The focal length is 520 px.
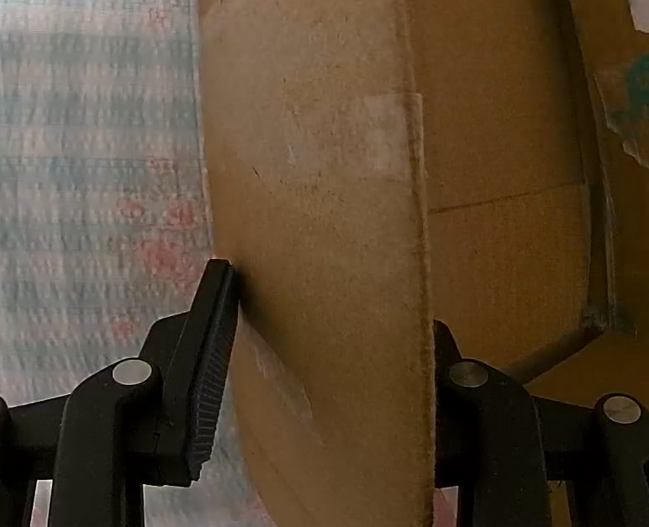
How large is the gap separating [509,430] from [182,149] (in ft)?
0.37

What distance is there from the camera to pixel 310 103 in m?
0.08

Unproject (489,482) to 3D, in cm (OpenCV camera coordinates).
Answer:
(2.2, 3.0, 6.3)

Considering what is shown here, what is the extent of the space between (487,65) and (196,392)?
156 millimetres

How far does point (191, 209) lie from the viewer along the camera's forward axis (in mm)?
143

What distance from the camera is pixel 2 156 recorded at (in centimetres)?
11.4

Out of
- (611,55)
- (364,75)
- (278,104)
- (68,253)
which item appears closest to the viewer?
(364,75)

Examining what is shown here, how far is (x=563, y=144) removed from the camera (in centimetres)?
19.5

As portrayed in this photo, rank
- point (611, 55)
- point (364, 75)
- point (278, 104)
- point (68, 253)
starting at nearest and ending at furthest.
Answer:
point (364, 75), point (278, 104), point (68, 253), point (611, 55)

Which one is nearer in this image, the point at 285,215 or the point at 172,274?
the point at 285,215

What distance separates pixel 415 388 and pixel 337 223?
2.7 centimetres

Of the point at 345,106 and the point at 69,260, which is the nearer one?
the point at 345,106

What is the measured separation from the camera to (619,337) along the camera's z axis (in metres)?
0.20

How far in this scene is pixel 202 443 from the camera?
79 millimetres

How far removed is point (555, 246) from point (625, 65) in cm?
8.0

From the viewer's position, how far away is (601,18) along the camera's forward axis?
175 millimetres

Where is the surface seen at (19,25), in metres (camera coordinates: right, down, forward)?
(-0.083, -0.061, 0.111)

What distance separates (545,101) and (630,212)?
0.06m

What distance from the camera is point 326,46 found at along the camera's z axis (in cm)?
7.1

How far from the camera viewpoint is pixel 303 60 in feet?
0.26

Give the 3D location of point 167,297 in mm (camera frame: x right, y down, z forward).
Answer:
(-45, 11, 144)

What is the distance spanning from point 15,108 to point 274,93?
77mm
